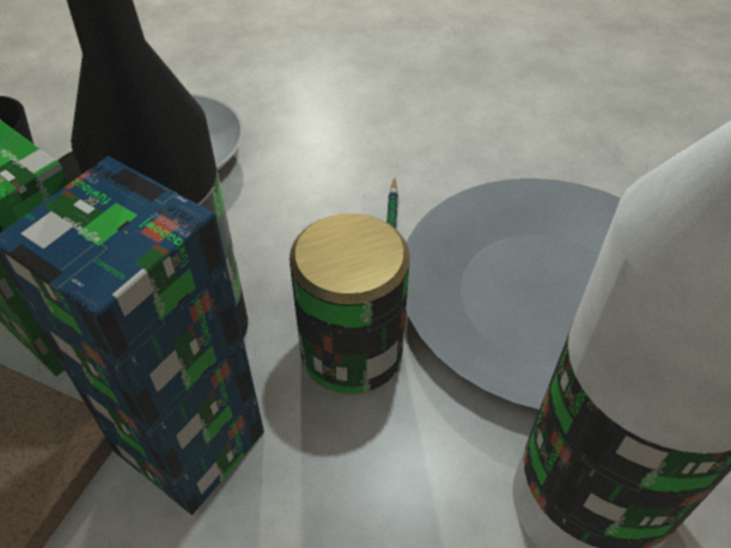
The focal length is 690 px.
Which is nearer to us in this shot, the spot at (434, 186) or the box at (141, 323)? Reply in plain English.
Should be the box at (141, 323).
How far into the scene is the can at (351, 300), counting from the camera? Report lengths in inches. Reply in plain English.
The depth is 15.7 inches.
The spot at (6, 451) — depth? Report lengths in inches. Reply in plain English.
Roughly 16.8 inches from the viewpoint.
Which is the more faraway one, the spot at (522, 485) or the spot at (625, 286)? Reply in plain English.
The spot at (522, 485), by depth.
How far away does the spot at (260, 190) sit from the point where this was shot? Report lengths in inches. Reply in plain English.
Approximately 24.3 inches.
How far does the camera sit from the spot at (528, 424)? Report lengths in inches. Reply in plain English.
It's roughly 18.4 inches from the lens.
